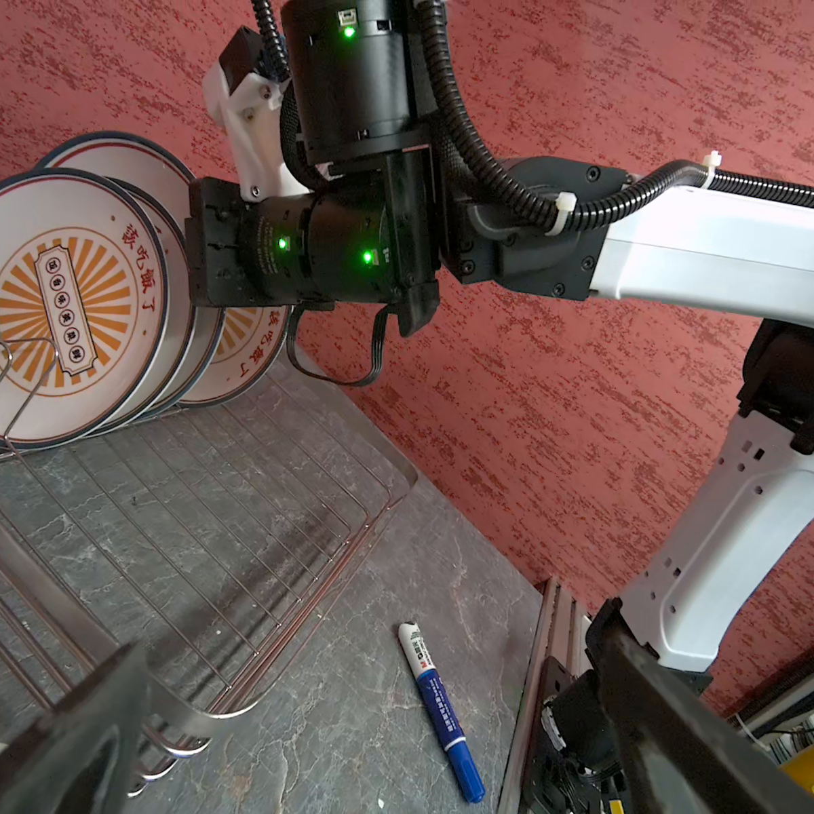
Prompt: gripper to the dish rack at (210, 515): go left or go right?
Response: left

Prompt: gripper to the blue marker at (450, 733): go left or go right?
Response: right

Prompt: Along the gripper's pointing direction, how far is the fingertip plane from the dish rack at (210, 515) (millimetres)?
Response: 253 millimetres

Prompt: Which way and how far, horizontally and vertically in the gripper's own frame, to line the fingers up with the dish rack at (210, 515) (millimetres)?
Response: 137 millimetres to the left, then 169 millimetres down

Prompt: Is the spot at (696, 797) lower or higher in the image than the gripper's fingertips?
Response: lower

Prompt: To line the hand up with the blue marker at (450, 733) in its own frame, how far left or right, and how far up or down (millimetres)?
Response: 62 millimetres to the right, then 287 millimetres down

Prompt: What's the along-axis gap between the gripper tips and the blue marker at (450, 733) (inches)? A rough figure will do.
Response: 6 inches

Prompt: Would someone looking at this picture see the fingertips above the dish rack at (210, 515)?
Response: no

